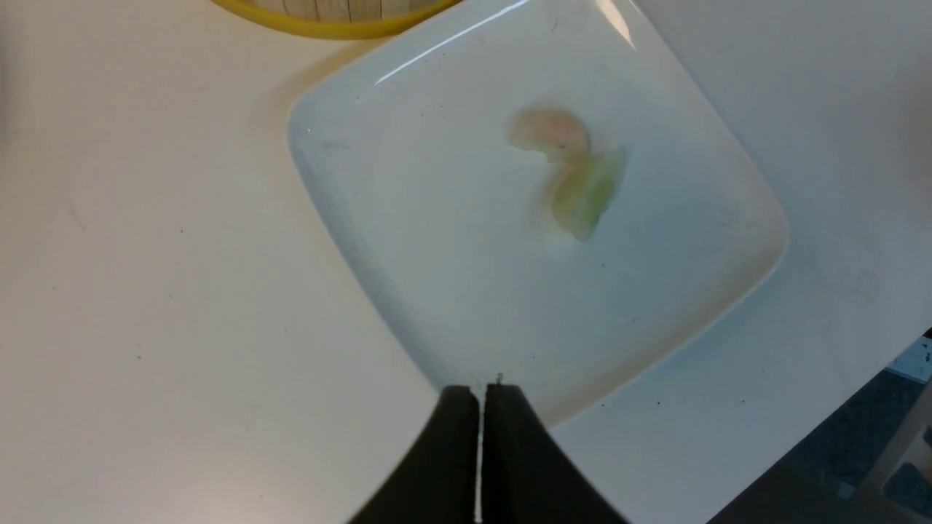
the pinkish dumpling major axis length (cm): 5
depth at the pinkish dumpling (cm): 39
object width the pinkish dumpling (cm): 3
